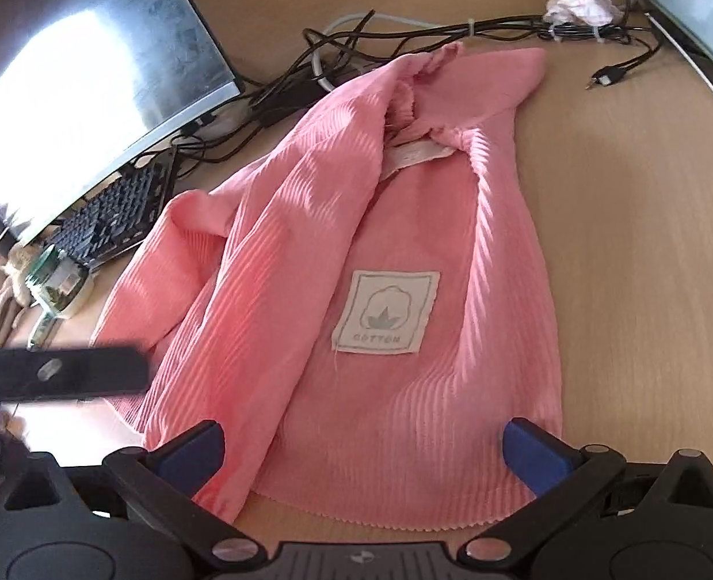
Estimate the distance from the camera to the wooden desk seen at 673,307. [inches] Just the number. 6
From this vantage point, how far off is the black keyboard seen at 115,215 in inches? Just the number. 19
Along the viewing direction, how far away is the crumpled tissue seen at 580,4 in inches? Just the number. 11
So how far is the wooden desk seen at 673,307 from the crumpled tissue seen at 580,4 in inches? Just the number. 12
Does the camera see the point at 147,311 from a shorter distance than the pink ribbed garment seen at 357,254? nope
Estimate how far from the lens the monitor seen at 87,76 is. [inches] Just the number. 14
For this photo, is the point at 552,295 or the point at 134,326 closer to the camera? point at 552,295
